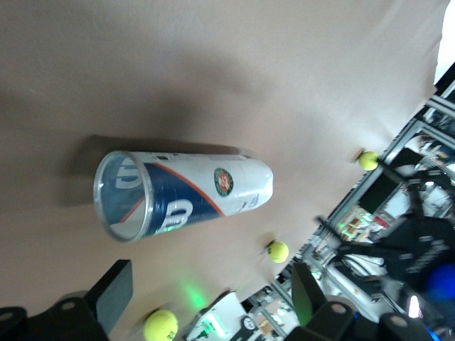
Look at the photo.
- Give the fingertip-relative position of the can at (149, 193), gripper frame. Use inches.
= left 1.9 / up 1.7 / forward 1.8
